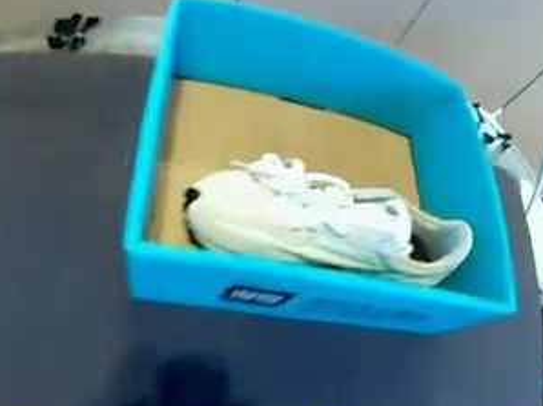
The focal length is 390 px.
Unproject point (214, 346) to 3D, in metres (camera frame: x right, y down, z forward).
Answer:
(-0.054, 0.139, 0.350)

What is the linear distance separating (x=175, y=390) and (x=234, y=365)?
63 mm

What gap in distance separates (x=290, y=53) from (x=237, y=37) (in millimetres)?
65

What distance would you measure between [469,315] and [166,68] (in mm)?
361

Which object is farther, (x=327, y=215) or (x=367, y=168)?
(x=367, y=168)

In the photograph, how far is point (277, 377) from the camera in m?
0.357

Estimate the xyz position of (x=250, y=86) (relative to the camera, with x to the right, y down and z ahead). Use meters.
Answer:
(-0.022, -0.156, 0.498)

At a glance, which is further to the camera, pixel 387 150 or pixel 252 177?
pixel 387 150

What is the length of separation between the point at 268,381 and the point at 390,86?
0.395 meters

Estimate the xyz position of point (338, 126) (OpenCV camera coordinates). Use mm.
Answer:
(95, -109, 531)

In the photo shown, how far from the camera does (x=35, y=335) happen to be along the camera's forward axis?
29.6 centimetres

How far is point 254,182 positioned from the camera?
0.364 m

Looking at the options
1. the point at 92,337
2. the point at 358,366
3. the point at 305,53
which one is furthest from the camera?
the point at 305,53

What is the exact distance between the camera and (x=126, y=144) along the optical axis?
420 mm

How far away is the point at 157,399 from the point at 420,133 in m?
0.499

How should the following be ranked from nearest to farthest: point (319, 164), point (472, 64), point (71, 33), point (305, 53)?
point (305, 53)
point (319, 164)
point (71, 33)
point (472, 64)

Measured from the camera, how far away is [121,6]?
4.783ft

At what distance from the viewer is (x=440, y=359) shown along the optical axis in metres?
0.434

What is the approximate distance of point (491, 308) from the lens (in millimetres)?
316

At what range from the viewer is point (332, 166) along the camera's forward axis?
49.5cm

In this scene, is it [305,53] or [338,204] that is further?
[305,53]

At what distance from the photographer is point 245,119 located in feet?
1.578

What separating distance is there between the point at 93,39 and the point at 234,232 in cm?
157.8
